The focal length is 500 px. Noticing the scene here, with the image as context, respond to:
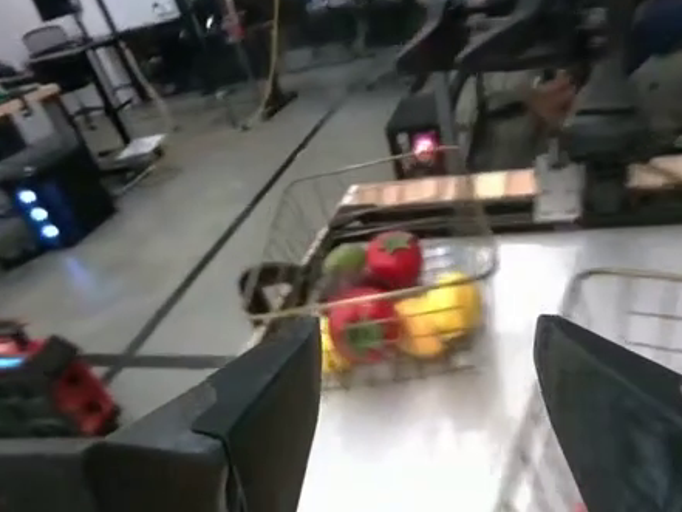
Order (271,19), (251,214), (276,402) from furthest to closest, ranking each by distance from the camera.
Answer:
(271,19), (251,214), (276,402)

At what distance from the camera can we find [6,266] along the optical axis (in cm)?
313.9

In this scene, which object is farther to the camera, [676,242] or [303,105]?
[303,105]

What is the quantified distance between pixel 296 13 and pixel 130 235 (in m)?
2.290

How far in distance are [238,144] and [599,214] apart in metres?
3.715

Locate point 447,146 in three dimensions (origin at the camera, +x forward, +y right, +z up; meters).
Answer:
(1.957, 0.425, 0.435)

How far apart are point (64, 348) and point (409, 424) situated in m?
1.457

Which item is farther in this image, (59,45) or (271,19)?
(271,19)

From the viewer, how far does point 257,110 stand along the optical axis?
440.0cm

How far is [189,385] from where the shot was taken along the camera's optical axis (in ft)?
5.960

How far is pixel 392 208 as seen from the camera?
0.740 metres

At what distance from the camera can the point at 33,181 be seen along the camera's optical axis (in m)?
2.967

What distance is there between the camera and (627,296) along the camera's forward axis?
0.485m

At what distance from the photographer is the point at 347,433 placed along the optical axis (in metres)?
0.443

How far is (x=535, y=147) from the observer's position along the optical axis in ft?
7.539

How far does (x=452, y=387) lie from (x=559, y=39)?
0.978ft

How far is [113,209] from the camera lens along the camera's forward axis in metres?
3.451

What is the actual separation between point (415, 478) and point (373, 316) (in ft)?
0.444

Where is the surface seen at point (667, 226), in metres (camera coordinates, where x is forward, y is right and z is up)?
(0.558, 0.385, 0.035)

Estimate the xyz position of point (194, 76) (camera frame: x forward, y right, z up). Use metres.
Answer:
(4.679, -1.332, 1.640)

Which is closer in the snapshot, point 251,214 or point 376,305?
point 376,305

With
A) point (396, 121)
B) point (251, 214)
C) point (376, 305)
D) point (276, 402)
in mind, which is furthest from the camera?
point (251, 214)

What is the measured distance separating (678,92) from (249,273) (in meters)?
2.686
